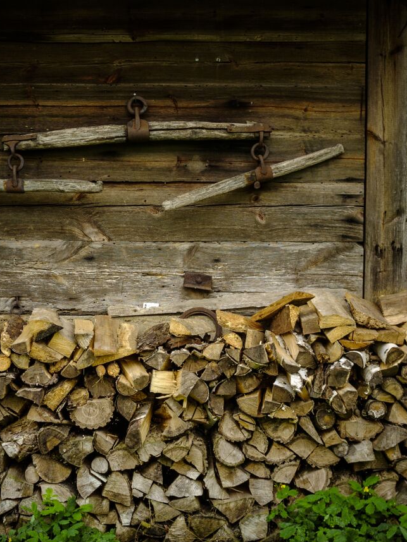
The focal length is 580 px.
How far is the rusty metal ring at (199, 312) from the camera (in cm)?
320.7
